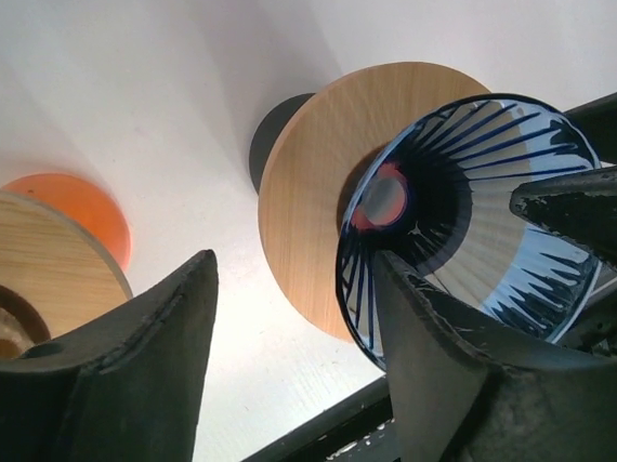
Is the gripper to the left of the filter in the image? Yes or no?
Yes.
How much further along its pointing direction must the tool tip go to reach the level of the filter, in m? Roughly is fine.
~0.03 metres.
